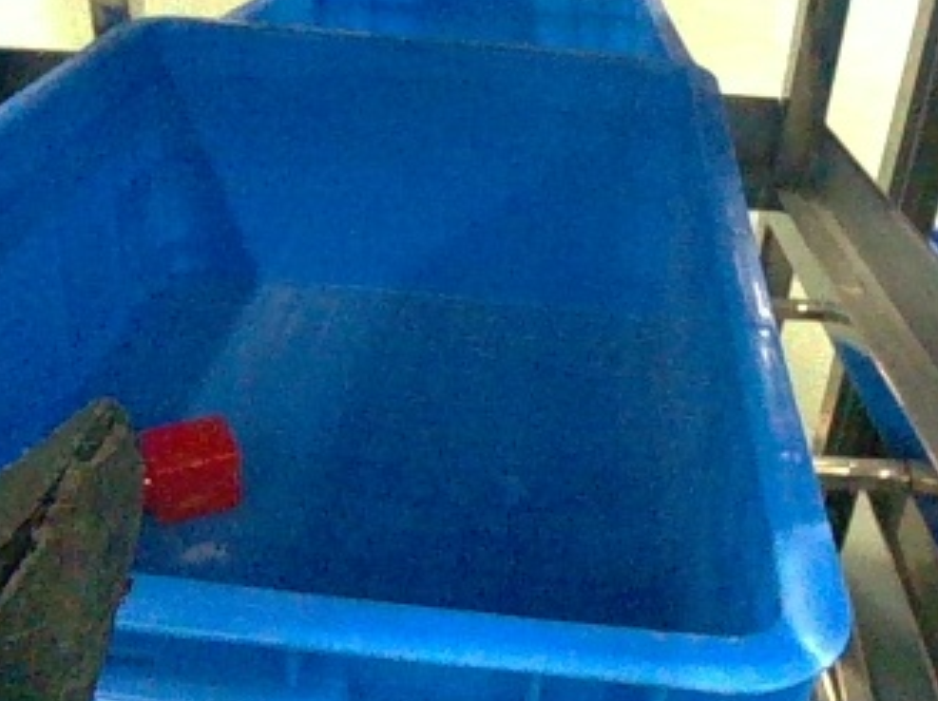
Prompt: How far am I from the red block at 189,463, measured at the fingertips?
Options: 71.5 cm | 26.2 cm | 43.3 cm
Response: 43.3 cm

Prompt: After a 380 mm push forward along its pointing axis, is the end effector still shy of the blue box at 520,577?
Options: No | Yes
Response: No

